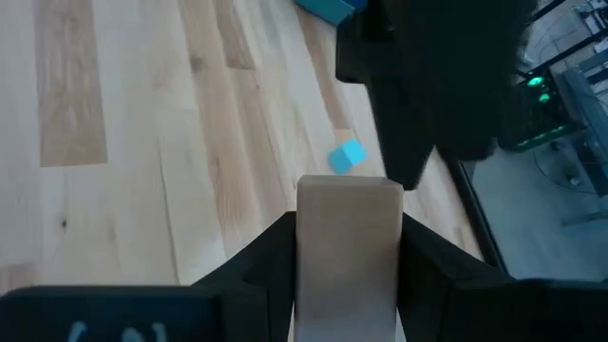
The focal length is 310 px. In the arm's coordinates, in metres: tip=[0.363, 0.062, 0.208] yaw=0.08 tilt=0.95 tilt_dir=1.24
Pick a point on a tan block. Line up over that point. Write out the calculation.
Tan block: at (349, 248)
Where the gripper would land: (337, 226)
Gap right in the picture ≈ -0.009 m, ignoring height (the point only appears right of the landing spot because of the viewpoint)
Gap up in the picture ≈ -0.012 m
Picture right, in the arm's axes = (cos(yaw), sin(yaw)) = (cos(0.08), sin(0.08)) = (0.997, 0.080)
Picture up, in the arm's axes = (-sin(yaw), cos(yaw)) = (-0.080, 0.997)
Move = gap right * picture right + gap up * picture up = -0.009 * (0.997, 0.080) + (-0.012) * (-0.080, 0.997) = (-0.008, -0.013) m
Goal = tip + move = (0.363, 0.062) + (-0.008, -0.013) = (0.355, 0.049) m
Distance to move = sqrt((-0.008)^2 + (-0.013)^2) = 0.015 m
Lined up already (within 0.02 m)? 0.015 < 0.02, so yes
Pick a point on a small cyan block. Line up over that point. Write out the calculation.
Small cyan block: at (349, 157)
Where the gripper would land: (337, 226)
Gap right in the picture ≈ 0.145 m
Gap up in the picture ≈ 0.163 m
Picture right, in the arm's axes = (cos(yaw), sin(yaw)) = (cos(0.08), sin(0.08)) = (0.997, 0.080)
Picture up, in the arm's axes = (-sin(yaw), cos(yaw)) = (-0.080, 0.997)
Move = gap right * picture right + gap up * picture up = 0.145 * (0.997, 0.080) + 0.163 * (-0.080, 0.997) = (0.132, 0.174) m
Goal = tip + move = (0.363, 0.062) + (0.132, 0.174) = (0.495, 0.236) m
Distance to move = sqrt(0.132^2 + 0.174^2) = 0.218 m
Lined up already (within 0.02 m)? 0.218 >= 0.02, so no
